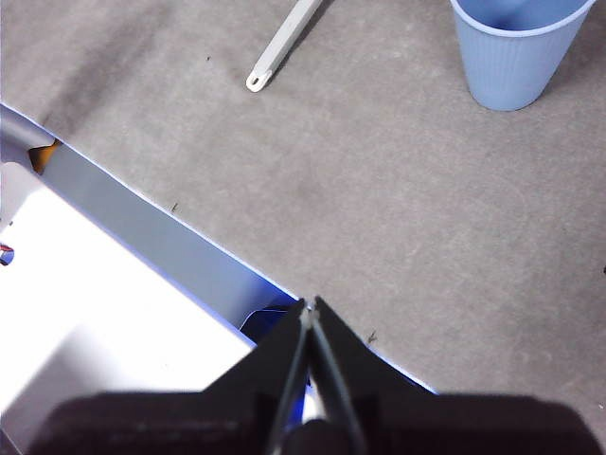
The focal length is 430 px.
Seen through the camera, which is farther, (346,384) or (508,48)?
(508,48)

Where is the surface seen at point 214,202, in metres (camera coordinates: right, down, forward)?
(-0.087, -0.022, 0.387)

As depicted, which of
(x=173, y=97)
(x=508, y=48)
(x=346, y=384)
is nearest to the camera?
(x=346, y=384)

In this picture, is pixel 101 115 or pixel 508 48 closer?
pixel 508 48

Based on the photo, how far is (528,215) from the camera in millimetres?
304

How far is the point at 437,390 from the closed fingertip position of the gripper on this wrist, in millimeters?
201

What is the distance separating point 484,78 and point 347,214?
0.454 feet

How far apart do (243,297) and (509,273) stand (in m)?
0.899

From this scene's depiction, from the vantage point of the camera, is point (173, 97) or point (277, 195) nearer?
point (277, 195)

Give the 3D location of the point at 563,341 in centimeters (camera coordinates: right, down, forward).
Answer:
(16.4, 7.5, 27.8)

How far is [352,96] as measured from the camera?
0.373 m

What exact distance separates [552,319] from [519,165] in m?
0.111

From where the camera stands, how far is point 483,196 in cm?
31.7

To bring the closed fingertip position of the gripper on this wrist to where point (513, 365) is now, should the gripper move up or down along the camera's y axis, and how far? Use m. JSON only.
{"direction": "down", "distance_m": 0.066}

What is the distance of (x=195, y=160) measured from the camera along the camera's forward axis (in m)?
0.406

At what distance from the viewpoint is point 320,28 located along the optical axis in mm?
401

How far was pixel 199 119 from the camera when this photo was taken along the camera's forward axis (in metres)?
0.417

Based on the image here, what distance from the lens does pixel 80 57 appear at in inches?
19.39

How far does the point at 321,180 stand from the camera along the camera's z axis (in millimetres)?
361

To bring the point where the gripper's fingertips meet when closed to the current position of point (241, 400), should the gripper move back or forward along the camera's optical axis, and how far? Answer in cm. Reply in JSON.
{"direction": "back", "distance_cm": 7.6}

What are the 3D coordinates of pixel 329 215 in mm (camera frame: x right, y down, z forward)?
(15, -9, 351)

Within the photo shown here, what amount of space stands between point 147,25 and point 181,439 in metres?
0.514

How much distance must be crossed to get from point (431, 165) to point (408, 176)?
19 mm

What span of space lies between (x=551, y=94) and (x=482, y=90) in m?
0.057

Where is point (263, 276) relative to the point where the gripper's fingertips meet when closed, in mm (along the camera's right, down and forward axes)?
(-39, 16, 219)

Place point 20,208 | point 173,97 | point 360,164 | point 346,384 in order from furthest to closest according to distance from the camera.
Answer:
point 20,208 → point 173,97 → point 360,164 → point 346,384

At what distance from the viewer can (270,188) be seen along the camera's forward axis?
374 millimetres
